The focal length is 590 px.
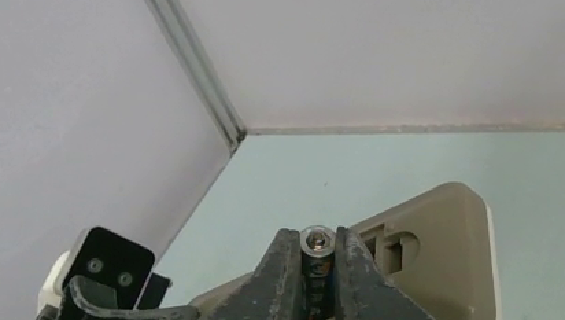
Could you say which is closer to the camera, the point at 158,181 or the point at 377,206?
the point at 377,206

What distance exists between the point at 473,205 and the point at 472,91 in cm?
66.0

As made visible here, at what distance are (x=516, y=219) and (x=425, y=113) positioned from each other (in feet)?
0.766

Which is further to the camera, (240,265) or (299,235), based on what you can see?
(240,265)

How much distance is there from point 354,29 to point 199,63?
0.277 m

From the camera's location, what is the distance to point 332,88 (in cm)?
87.1

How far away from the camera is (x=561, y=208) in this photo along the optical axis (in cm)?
62.6

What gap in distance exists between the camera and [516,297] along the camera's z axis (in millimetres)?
561

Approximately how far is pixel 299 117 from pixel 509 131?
12.95 inches

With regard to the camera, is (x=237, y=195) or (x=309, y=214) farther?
(x=237, y=195)

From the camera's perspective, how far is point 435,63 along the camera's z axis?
76.4 cm

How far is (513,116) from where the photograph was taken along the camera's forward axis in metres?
0.762

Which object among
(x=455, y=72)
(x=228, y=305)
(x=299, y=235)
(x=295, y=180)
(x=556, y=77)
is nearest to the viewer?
(x=228, y=305)

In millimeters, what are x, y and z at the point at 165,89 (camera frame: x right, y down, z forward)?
(-176, -105, 910)

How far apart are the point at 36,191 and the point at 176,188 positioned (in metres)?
0.238

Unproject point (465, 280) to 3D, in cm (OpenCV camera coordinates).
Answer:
(4.3, 2.8, 13.6)

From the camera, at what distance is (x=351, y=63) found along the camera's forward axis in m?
0.824

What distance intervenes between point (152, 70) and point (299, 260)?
2.639 feet

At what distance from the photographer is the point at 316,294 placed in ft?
0.447

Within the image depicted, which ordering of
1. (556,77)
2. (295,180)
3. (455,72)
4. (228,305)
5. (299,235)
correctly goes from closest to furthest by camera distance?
(228,305) → (299,235) → (556,77) → (455,72) → (295,180)

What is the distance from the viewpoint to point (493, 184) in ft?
2.271

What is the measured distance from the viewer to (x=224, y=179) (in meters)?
0.919

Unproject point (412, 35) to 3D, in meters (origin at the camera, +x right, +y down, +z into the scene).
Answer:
(0.167, -0.159, 0.751)
